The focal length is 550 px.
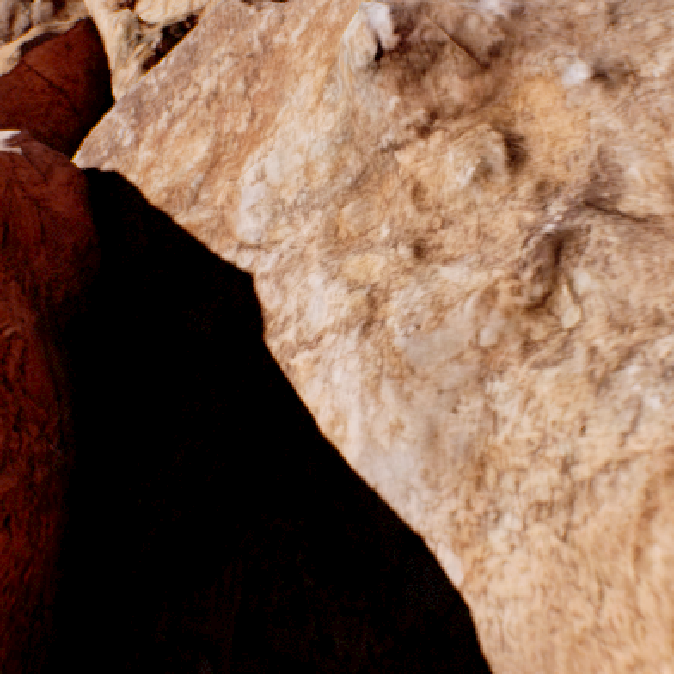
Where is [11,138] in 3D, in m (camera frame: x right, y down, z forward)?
(-11.07, -6.85, 18.58)

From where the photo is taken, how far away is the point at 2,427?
11.8 meters

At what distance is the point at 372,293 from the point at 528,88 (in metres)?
6.10

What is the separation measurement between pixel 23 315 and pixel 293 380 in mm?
7013

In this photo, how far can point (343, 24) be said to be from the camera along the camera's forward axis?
52.1 feet

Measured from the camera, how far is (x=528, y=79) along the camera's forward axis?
12.1m

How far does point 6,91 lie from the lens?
2677 cm

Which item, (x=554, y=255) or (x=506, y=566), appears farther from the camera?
(x=554, y=255)

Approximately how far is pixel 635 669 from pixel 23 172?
19.1m

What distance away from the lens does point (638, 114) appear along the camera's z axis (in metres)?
10.6

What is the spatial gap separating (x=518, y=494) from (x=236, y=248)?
1077cm

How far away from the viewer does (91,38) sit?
3110 cm

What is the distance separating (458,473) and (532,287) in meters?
3.68

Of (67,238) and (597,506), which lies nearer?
(597,506)

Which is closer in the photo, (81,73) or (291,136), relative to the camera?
(291,136)

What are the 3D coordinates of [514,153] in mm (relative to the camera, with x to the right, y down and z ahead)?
(4055, -4184, 11829)

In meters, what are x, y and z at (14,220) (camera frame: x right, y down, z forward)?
(-8.99, -3.34, 15.61)

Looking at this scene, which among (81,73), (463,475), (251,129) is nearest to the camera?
(463,475)

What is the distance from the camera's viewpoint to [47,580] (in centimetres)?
1189

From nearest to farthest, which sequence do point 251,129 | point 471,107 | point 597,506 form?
point 597,506 → point 471,107 → point 251,129

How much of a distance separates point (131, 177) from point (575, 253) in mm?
16496

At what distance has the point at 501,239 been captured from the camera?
10.9 m

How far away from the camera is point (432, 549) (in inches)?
375
